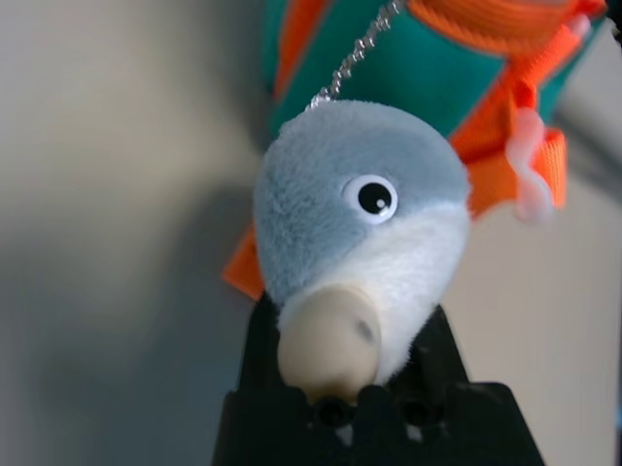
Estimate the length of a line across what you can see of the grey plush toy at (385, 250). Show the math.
Real span ≈ 4.6 cm
Opposite edges: (258, 250), (462, 250)
Span in pixels = 462 - 258 = 204 px
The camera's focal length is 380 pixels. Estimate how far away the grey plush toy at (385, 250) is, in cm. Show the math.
Distance from the camera = focal length × real span / span in pixels = 380 × 4.6 / 204 = 8.6 cm
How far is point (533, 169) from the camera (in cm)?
14.0
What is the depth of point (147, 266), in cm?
14.3
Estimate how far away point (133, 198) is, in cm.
14.9
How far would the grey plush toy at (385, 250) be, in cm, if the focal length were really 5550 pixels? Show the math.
Distance from the camera = focal length × real span / span in pixels = 5550 × 4.6 / 204 = 125.1 cm
